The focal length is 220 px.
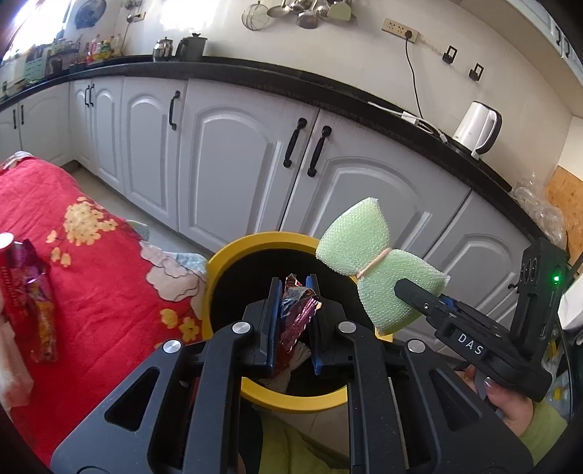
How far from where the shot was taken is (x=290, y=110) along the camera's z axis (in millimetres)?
455

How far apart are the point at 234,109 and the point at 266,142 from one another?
0.123 metres

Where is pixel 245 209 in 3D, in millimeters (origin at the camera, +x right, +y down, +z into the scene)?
(-137, -66, 656)

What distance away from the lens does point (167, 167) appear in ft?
2.228

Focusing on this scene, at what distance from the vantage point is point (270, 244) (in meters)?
0.356

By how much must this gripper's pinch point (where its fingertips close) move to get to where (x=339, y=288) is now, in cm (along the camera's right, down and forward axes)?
(8.3, 6.3, 24.4)

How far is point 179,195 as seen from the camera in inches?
28.76

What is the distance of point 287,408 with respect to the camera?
0.170m

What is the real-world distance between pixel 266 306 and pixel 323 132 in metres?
0.443

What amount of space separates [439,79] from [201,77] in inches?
36.48

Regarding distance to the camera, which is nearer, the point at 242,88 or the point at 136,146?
the point at 242,88

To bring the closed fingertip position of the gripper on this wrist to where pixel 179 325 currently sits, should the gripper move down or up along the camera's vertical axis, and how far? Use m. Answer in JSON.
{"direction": "down", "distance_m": 0.047}

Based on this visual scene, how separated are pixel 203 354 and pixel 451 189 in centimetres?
53.9

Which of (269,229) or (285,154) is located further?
(269,229)

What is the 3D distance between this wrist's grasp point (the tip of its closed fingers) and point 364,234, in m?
0.111

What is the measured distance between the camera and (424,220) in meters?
0.473

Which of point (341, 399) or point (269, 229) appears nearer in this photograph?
point (341, 399)

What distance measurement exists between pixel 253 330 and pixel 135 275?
165mm

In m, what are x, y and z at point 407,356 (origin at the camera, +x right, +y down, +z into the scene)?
(0.040, 0.043, 0.061)

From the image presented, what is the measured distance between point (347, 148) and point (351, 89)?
58.4 cm

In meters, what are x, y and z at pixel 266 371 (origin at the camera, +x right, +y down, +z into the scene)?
(-0.009, 0.048, 0.066)

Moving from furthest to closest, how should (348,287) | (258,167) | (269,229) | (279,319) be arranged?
(269,229) > (258,167) > (348,287) > (279,319)

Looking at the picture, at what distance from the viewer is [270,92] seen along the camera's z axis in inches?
17.32

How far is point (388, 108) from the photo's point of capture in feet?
2.585

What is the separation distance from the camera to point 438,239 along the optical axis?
48.3 cm

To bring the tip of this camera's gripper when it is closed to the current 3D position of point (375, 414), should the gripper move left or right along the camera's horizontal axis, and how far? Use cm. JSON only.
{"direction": "right", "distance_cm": 2.1}

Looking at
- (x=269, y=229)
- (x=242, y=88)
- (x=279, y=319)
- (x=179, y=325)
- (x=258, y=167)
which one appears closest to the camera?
(x=279, y=319)
